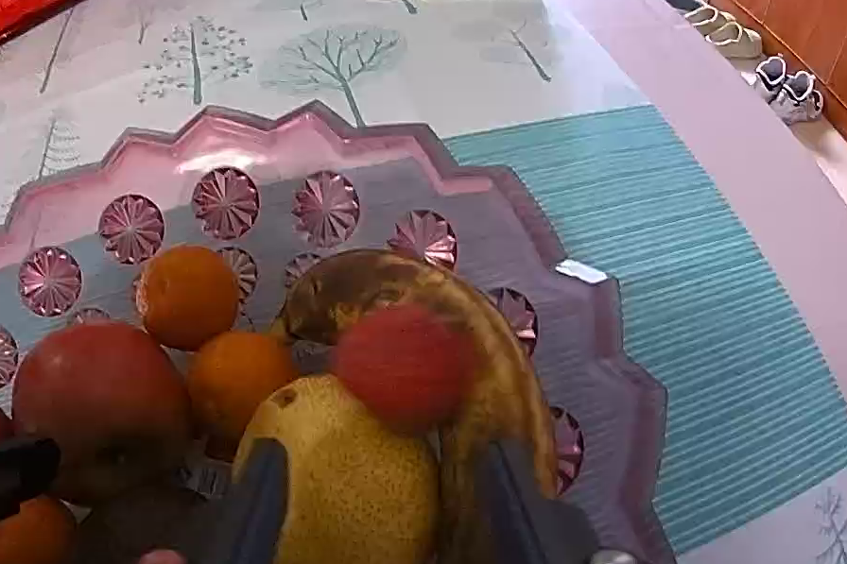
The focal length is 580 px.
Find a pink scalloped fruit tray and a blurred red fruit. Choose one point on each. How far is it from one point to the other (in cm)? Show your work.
Pink scalloped fruit tray: pixel (582, 400), depth ~ 15.2 cm
Blurred red fruit: pixel (403, 367), depth ~ 14.4 cm
Offset in the image plane ~ 5.1 cm
Depth offset = 15.2 - 14.4 = 0.8 cm
Straight-line distance = sqrt(offset in the image plane**2 + depth offset**2) = sqrt(5.1**2 + 0.8**2) = 5.2 cm
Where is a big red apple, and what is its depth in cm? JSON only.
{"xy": [100, 400], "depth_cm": 16.3}
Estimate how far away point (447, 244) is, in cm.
19.7
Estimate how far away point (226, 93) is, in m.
0.341
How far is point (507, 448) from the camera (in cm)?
10.9
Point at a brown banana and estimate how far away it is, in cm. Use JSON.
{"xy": [478, 333], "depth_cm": 15.4}
